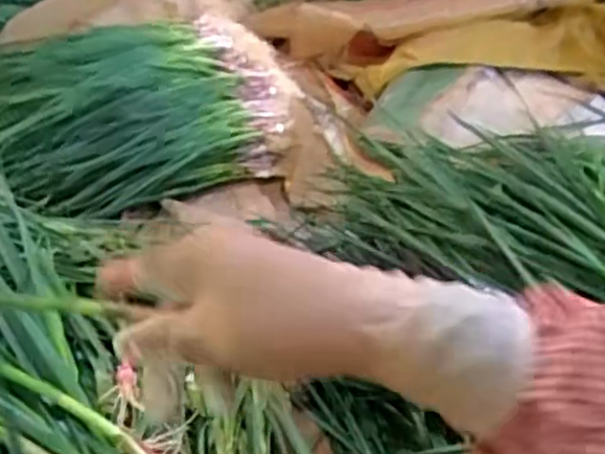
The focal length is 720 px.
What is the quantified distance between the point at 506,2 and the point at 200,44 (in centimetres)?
68.3

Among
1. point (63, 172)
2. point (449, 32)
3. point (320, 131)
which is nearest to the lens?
point (63, 172)

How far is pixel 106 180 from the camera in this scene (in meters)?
1.068

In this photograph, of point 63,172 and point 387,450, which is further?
point 63,172

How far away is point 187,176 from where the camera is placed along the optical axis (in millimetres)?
1129

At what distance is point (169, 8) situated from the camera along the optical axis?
136.3 centimetres

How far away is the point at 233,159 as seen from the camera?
116.2 centimetres

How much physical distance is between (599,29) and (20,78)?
1075 mm

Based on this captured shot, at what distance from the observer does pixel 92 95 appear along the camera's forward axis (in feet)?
3.558

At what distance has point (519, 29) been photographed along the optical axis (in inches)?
56.21

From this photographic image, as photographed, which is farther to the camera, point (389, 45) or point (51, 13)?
point (389, 45)

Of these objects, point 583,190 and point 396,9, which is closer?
point 583,190

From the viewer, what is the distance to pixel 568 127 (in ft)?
4.087

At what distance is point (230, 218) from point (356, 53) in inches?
23.01

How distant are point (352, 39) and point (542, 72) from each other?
369mm

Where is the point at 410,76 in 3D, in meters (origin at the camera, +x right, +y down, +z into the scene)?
(0.187, -0.261, 1.266)

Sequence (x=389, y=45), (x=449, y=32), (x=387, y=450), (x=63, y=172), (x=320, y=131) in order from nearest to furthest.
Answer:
1. (x=387, y=450)
2. (x=63, y=172)
3. (x=320, y=131)
4. (x=449, y=32)
5. (x=389, y=45)

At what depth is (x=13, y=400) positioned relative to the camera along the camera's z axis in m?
0.476

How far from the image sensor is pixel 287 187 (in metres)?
1.194

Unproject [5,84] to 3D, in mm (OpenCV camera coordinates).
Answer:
(-452, -217, 1087)

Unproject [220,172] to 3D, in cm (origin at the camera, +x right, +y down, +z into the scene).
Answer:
(-13.0, -8.8, 115.4)

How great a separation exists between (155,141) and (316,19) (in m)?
0.464

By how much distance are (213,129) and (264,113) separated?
9.9 cm
